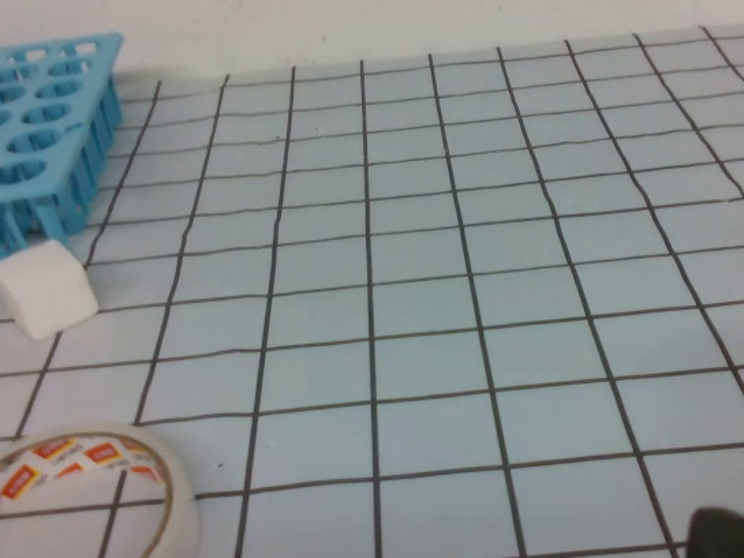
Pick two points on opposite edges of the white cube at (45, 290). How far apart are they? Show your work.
Physical size ≈ 3.5 cm
Edges: (27, 250), (64, 330)
Apparent size = √((64 − 27)² + (330 − 250)²) = 88 px
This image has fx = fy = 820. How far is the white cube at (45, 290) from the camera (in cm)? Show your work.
Distance from the camera = focal length × physical size / apparent size = 820 × 3.5 / 88 = 32.6 cm
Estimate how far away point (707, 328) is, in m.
0.322
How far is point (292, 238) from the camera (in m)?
0.383
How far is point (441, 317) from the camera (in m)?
0.336
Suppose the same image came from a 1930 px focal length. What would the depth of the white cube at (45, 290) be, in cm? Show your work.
Distance from the camera = focal length × physical size / apparent size = 1930 × 3.5 / 88 = 76.8 cm
